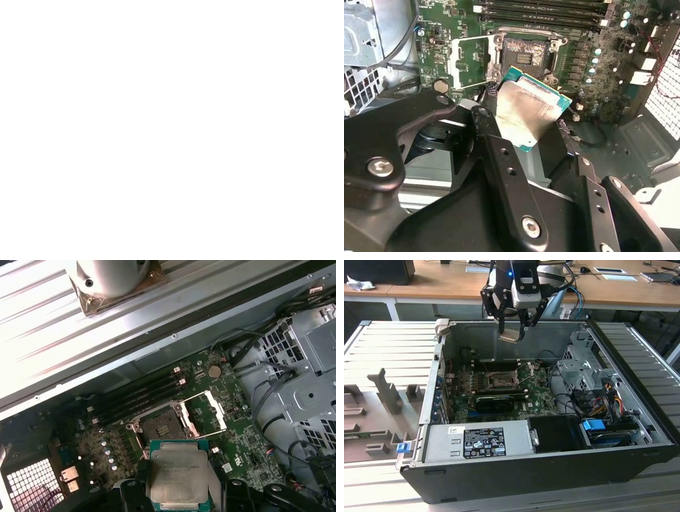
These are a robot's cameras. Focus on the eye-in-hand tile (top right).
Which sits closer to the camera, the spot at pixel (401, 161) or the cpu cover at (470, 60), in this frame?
The spot at pixel (401, 161).
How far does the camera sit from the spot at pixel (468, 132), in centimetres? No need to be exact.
Approximately 11cm.
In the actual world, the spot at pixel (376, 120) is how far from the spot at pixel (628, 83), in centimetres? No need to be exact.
Approximately 33cm.
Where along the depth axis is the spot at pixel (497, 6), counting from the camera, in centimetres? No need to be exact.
Approximately 27cm.
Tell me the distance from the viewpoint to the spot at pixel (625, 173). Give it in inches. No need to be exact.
Approximately 11in.
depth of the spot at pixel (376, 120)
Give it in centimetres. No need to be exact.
Approximately 7cm.
